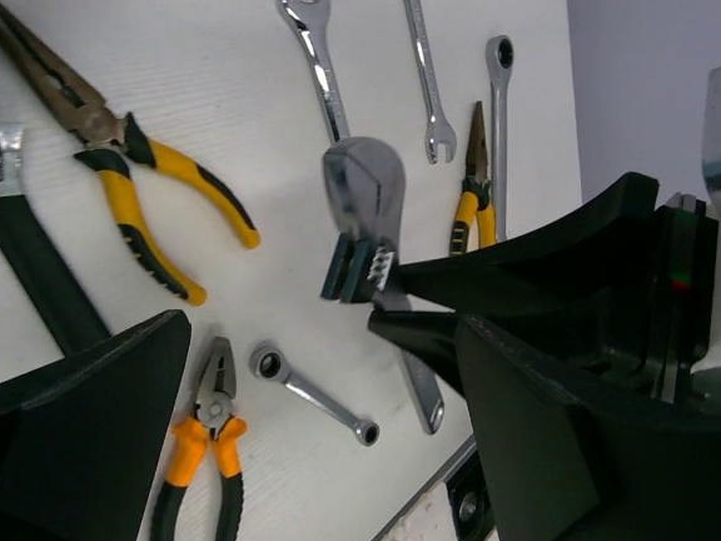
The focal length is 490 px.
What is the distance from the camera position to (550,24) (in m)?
0.51

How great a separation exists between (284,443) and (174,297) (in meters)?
0.13

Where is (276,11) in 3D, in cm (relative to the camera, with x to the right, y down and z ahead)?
(-5.0, -15.3, 28.5)

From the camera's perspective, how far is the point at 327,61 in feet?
1.03

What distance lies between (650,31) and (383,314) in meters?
0.52

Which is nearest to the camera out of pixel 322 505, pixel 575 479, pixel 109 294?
pixel 575 479

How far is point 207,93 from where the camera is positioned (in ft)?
0.86

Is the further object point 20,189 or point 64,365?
point 20,189

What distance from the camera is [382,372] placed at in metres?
0.39

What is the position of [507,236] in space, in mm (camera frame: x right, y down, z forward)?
(146, -34, 493)

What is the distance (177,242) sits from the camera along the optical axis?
0.26 m

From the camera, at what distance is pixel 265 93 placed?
0.29 meters

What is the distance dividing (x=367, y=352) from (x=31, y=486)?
30.7cm

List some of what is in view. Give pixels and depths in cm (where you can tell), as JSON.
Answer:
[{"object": "black-handled wrench", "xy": [20, 247], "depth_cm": 20.4}, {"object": "small ring wrench", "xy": [314, 395]}]

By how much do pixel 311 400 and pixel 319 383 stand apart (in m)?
0.01

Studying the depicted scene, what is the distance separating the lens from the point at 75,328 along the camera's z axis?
222mm

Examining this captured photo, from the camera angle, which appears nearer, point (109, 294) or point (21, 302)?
point (21, 302)

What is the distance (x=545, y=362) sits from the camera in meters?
0.10
